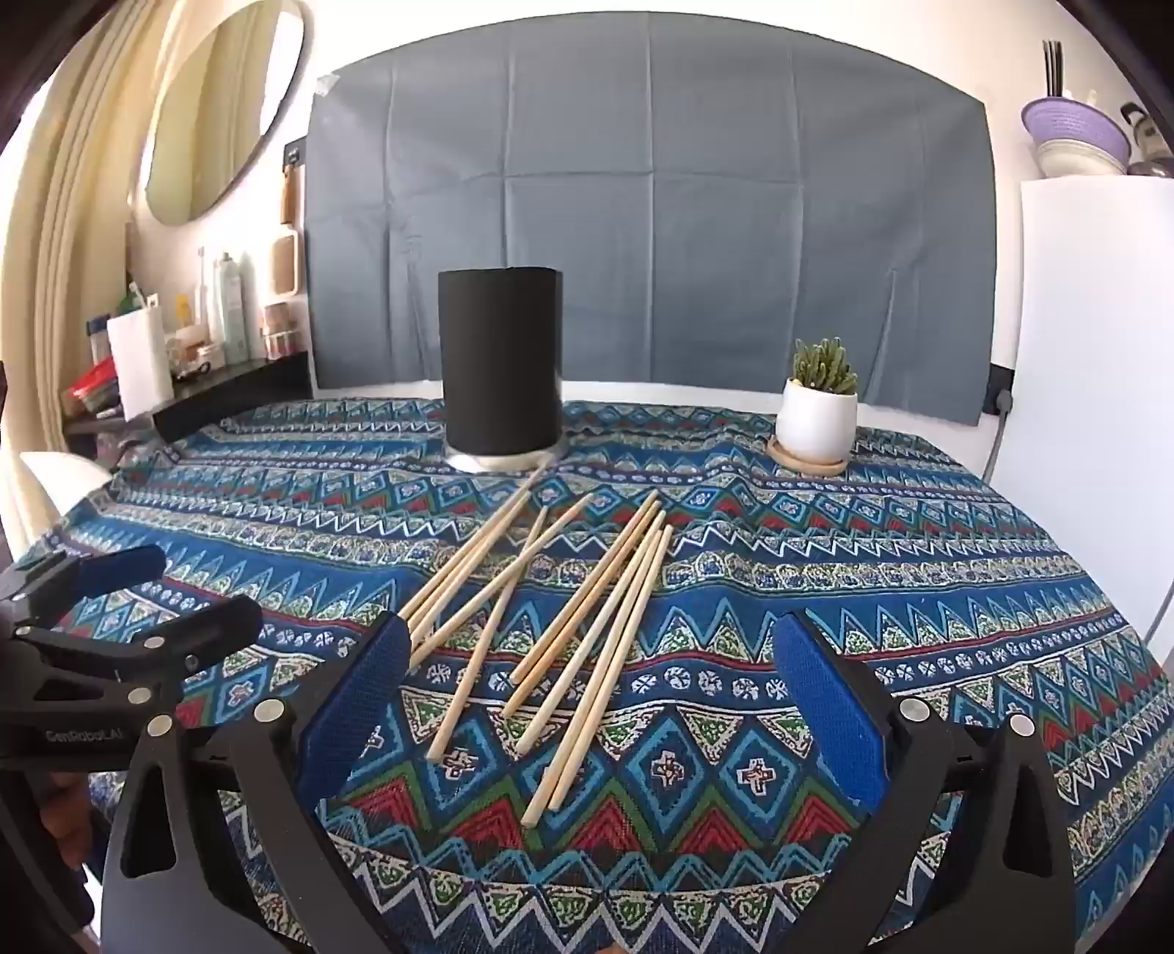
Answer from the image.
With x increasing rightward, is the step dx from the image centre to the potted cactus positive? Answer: yes
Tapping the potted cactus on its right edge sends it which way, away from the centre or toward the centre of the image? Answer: toward the centre
